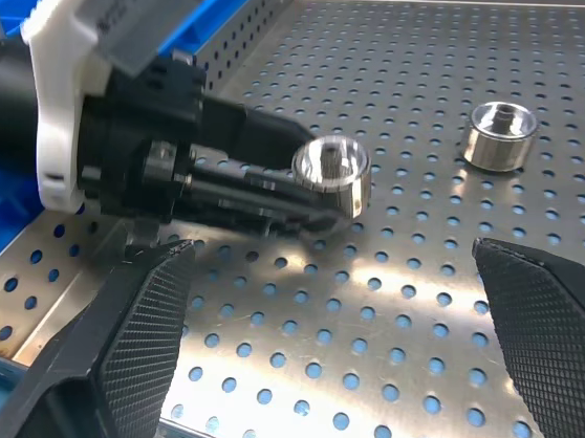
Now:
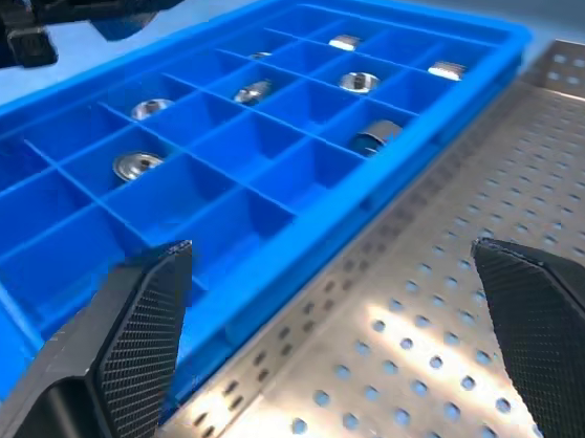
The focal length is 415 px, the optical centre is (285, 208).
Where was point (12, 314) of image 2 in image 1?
out of view
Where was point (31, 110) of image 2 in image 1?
out of view
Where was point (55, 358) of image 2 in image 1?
on the gripper
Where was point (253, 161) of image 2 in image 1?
hidden
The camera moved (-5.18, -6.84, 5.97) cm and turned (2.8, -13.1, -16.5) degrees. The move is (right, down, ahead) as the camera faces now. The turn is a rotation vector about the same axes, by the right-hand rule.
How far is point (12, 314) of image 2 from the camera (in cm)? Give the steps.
In image 1: out of view, so can't triangulate
Estimated depth ≈ 15.9 cm
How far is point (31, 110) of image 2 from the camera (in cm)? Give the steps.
In image 1: out of view, so can't triangulate
Estimated depth ≈ 27.1 cm
